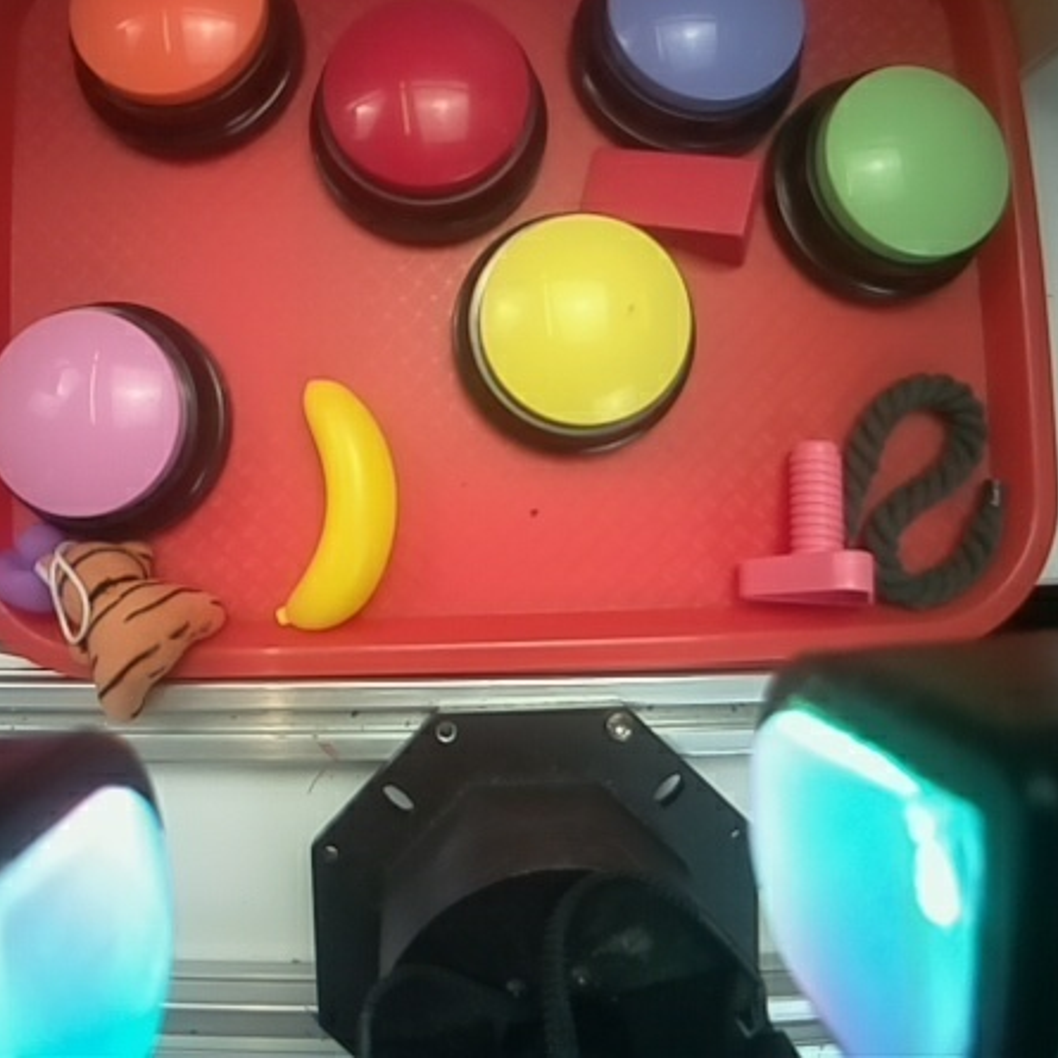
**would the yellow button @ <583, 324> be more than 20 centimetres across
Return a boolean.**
False

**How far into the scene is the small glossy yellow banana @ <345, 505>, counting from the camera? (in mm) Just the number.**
268

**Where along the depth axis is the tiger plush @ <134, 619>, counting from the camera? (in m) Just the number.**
0.253

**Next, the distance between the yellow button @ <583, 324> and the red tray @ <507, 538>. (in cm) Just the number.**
8.2

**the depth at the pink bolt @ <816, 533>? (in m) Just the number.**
0.279

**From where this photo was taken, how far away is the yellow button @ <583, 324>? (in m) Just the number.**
0.257

